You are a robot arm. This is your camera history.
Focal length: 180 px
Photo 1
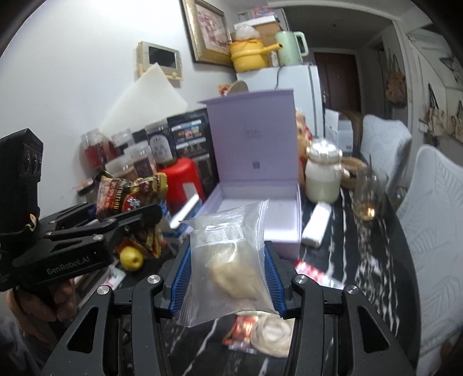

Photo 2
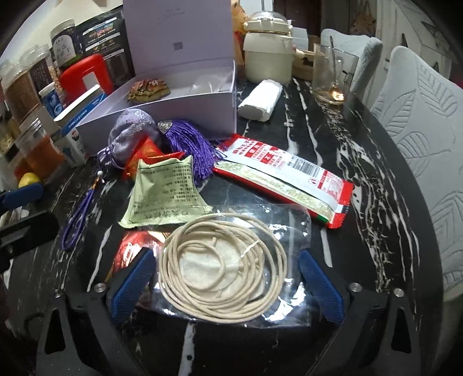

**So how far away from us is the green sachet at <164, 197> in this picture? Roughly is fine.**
Somewhere near 0.13m.

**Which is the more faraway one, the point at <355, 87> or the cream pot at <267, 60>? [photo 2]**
The point at <355, 87> lies farther out.

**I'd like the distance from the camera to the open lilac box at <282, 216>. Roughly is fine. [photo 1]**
Somewhere near 0.42m.

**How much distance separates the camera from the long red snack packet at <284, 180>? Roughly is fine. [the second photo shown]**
It's 0.14m away.

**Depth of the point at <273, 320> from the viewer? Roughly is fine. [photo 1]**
Maybe 0.20m.

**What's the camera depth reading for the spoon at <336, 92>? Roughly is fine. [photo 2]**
I'd estimate 0.24m.

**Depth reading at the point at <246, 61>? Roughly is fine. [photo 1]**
The point at <246, 61> sits about 0.83m away.

